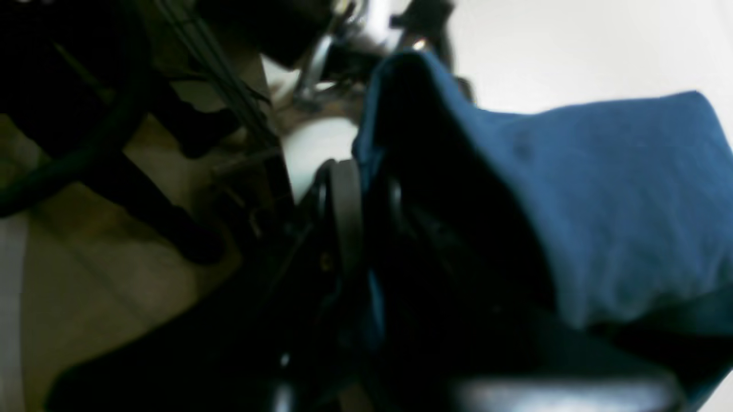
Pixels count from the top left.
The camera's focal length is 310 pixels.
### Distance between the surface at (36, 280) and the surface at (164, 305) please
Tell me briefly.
I'd say 55.6 cm.

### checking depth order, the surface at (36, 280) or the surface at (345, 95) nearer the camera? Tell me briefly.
The nearer one is the surface at (345, 95).

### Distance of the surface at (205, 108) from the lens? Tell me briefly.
The depth is 135.9 cm.

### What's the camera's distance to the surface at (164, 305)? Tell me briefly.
Approximately 113.7 cm.

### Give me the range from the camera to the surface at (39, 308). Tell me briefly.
The depth is 116.6 cm.

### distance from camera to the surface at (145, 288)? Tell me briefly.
Estimated at 116.2 cm.

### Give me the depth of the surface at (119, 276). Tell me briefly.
That's 118.4 cm.

